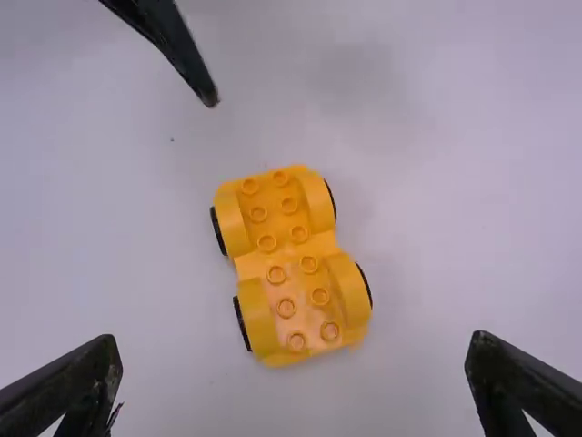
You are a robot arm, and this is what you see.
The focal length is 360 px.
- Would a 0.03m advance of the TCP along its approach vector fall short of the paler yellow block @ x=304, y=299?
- Yes.
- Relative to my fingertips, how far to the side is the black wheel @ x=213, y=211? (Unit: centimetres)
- Probably 4.1cm left.
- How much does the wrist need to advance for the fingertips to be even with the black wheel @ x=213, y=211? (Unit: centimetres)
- Looks like 9.4cm.
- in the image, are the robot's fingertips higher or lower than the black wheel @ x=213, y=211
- The robot's fingertips are lower in the image.
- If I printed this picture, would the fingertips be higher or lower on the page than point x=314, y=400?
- The fingertips are higher in the picture.
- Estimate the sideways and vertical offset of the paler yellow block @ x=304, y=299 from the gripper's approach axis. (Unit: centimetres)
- It's 0.5cm right and 3.2cm down in the gripper's frame.
